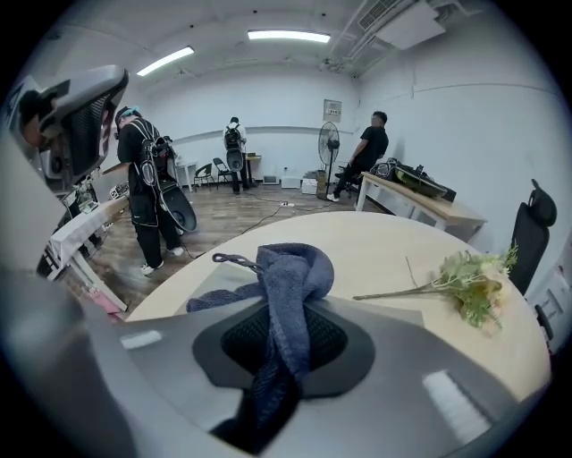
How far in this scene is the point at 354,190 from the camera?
3182 mm

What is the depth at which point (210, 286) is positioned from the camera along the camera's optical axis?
0.183m

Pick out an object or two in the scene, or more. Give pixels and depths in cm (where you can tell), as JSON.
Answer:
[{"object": "fan", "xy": [330, 148], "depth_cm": 228.1}, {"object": "desk", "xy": [424, 207]}, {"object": "cloth", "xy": [290, 287]}]

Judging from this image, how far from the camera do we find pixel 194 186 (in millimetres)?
3430

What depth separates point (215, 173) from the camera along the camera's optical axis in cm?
346.1

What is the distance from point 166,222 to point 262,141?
3147mm

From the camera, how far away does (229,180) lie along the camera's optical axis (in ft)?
11.889

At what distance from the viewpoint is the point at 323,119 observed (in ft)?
9.351

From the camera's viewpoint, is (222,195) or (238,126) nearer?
(238,126)

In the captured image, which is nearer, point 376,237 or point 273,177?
point 376,237

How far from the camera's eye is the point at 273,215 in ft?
6.910

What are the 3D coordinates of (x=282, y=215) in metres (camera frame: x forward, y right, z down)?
(2.113, -0.023, -0.199)

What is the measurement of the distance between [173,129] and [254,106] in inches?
95.50

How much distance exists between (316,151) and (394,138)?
2.017 metres

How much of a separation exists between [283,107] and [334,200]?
265.7 cm

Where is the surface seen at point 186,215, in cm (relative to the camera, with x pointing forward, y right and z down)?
(112.3, -94.0, -12.1)

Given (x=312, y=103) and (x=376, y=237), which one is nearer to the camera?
(x=376, y=237)

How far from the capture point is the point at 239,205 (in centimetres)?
241.2
